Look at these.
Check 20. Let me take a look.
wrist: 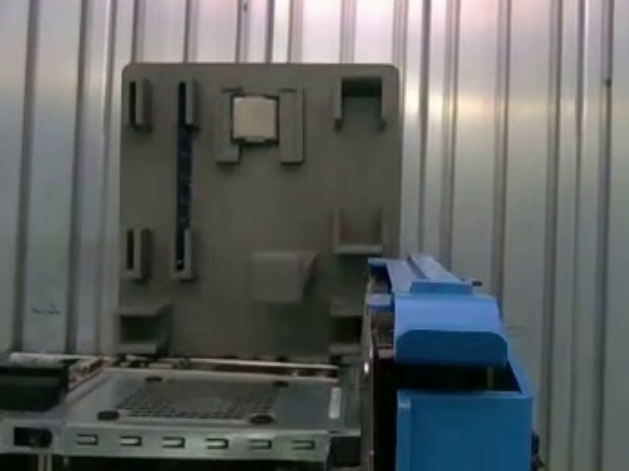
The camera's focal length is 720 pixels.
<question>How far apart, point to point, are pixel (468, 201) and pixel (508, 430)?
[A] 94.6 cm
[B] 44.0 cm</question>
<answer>[B] 44.0 cm</answer>
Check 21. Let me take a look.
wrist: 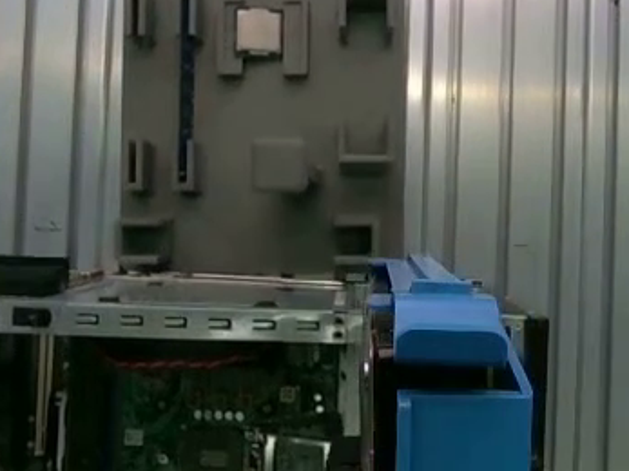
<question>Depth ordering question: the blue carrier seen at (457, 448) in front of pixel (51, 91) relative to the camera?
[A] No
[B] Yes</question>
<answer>[B] Yes</answer>
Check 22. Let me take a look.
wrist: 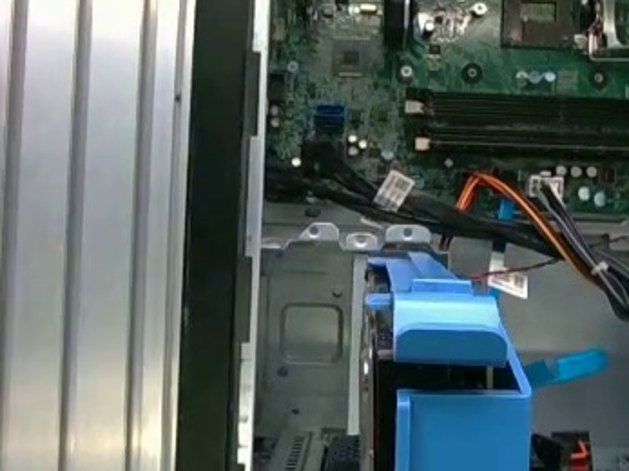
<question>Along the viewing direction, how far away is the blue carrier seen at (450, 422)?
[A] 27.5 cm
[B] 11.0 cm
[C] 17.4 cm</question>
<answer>[B] 11.0 cm</answer>
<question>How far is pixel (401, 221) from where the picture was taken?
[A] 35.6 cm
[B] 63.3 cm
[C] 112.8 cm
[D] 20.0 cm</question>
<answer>[A] 35.6 cm</answer>
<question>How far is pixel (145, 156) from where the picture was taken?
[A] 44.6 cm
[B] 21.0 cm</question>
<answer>[A] 44.6 cm</answer>
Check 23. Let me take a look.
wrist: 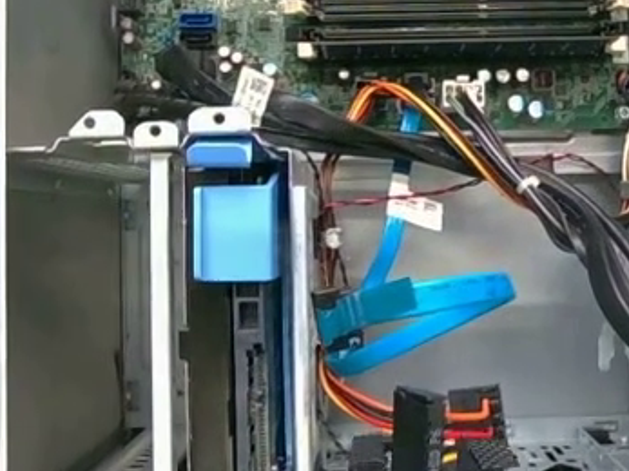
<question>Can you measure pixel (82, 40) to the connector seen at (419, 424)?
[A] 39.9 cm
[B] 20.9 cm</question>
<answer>[B] 20.9 cm</answer>
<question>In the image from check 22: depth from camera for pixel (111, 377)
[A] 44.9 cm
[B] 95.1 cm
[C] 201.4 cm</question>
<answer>[A] 44.9 cm</answer>
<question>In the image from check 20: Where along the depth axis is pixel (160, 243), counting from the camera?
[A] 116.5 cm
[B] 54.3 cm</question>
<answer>[B] 54.3 cm</answer>
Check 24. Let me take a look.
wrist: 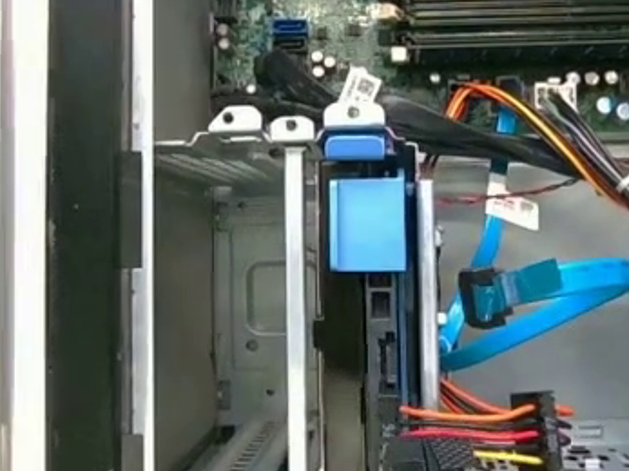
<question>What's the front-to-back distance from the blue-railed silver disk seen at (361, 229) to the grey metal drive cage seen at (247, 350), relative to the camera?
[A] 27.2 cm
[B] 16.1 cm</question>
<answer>[B] 16.1 cm</answer>
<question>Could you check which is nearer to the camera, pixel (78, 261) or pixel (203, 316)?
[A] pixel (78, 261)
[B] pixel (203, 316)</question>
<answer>[A] pixel (78, 261)</answer>
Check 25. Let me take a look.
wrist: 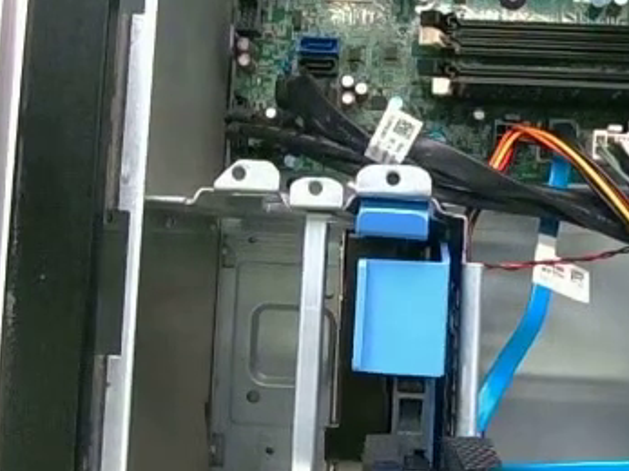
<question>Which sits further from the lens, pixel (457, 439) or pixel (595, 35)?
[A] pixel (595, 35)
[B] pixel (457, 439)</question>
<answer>[A] pixel (595, 35)</answer>
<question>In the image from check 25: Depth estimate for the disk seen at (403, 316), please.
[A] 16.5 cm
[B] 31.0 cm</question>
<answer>[A] 16.5 cm</answer>
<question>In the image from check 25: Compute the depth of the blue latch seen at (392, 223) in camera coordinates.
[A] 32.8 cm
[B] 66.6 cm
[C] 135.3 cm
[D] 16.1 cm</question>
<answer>[D] 16.1 cm</answer>
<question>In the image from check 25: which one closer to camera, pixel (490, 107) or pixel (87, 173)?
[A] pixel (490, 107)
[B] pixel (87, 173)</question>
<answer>[B] pixel (87, 173)</answer>
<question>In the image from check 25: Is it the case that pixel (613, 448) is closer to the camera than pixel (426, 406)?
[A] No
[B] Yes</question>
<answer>[A] No</answer>
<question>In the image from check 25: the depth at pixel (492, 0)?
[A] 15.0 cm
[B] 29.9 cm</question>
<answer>[B] 29.9 cm</answer>
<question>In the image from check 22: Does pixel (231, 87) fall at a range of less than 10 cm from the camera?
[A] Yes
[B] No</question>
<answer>[B] No</answer>
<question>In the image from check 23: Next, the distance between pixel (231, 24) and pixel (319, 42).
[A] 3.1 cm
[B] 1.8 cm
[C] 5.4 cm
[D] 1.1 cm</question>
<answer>[C] 5.4 cm</answer>
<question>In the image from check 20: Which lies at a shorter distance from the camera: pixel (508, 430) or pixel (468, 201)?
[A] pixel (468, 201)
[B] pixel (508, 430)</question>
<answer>[B] pixel (508, 430)</answer>
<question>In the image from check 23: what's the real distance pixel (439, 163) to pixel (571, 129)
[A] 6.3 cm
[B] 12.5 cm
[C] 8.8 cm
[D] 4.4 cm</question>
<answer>[C] 8.8 cm</answer>
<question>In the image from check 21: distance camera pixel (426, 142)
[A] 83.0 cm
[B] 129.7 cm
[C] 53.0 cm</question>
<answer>[C] 53.0 cm</answer>
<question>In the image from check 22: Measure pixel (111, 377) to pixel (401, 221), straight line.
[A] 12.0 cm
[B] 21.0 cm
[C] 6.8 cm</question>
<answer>[B] 21.0 cm</answer>
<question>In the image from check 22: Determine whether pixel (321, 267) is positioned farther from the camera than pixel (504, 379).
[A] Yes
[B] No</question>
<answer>[A] Yes</answer>
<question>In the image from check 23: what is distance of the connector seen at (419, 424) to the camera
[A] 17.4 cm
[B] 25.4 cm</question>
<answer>[A] 17.4 cm</answer>
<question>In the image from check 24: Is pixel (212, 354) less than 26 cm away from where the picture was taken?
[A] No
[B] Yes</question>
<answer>[A] No</answer>
